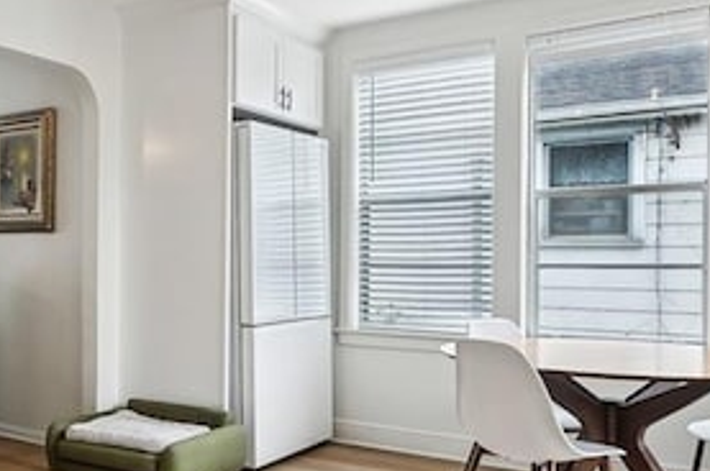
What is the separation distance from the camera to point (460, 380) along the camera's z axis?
2924mm

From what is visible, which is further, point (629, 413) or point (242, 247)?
point (242, 247)

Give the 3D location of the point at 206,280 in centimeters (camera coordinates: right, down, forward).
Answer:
(-81, 24, 413)

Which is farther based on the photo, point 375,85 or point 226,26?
point 375,85

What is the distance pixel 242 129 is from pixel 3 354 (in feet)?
7.53

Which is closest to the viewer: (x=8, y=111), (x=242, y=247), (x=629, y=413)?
(x=629, y=413)

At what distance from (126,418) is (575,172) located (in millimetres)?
2709

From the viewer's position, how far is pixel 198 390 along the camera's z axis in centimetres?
414

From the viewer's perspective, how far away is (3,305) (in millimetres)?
4897

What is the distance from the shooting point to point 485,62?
4.67 m

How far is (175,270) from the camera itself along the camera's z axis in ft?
13.9

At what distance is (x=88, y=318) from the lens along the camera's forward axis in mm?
4248

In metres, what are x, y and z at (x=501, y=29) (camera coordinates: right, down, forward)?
(0.76, -1.12, 4.60)

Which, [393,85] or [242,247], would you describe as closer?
[242,247]

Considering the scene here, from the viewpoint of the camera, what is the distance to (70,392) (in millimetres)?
4610

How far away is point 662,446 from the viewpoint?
419 centimetres

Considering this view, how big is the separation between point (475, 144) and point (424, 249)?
2.18ft

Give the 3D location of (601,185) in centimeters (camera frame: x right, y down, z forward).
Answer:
(123, -25, 439)

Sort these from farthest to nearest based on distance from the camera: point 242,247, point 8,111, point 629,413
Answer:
point 8,111, point 242,247, point 629,413

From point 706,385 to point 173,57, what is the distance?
9.81ft

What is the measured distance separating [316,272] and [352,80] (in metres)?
1.23

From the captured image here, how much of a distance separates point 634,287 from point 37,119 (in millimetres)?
3549

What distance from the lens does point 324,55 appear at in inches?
200
